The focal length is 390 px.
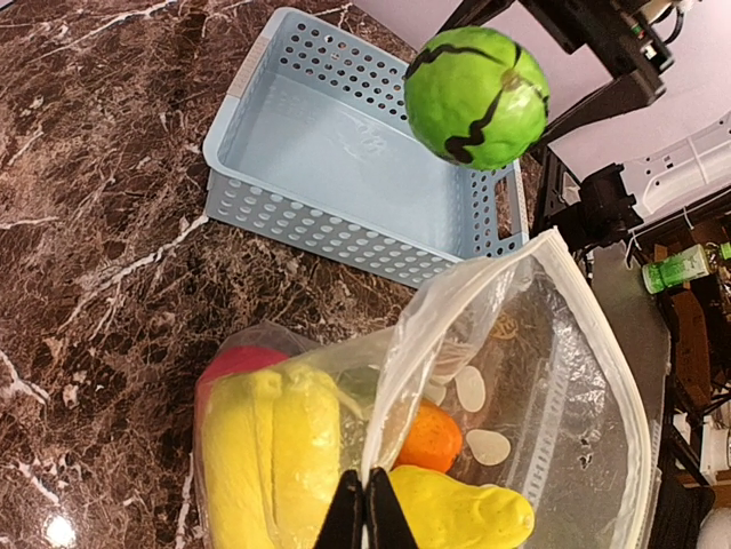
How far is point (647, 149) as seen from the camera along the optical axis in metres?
0.561

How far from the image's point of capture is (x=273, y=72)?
375mm

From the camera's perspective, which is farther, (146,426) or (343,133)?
(343,133)

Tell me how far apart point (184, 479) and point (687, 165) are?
0.571m

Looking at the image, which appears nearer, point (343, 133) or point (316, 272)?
point (316, 272)

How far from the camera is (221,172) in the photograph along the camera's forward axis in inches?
8.90

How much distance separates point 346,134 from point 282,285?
18.5cm

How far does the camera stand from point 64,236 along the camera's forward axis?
0.238m

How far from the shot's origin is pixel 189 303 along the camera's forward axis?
0.272m

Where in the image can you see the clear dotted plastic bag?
[571,378]

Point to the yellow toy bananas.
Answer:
[268,456]

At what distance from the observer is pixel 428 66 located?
0.551 ft

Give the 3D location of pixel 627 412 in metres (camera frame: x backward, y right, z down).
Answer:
(-0.148, 0.130, 0.065)

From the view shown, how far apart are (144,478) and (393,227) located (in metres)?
0.311

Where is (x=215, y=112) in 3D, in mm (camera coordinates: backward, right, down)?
(-333, -133, -155)

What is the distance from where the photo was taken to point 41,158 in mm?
240

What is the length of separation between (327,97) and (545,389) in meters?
0.361

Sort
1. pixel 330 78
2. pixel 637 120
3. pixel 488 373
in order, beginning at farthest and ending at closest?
pixel 637 120 > pixel 330 78 > pixel 488 373

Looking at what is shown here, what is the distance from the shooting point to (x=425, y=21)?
0.537m
